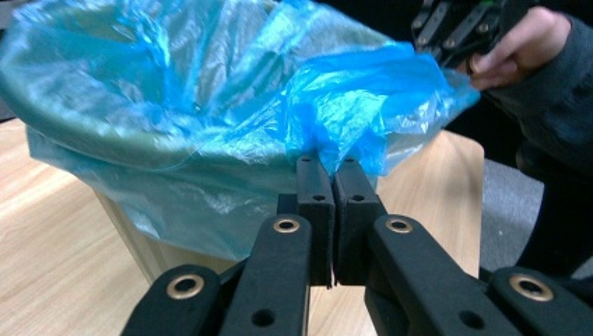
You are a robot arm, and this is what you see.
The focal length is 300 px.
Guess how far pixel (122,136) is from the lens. 4.2 in
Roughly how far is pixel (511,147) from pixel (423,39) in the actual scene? 50.1 in
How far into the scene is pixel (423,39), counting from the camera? 8.8 in
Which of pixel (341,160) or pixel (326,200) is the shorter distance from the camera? Pixel (326,200)
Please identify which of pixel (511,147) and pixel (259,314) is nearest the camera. Pixel (259,314)
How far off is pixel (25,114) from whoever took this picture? 4.3 in
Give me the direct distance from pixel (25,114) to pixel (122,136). 1.5 in
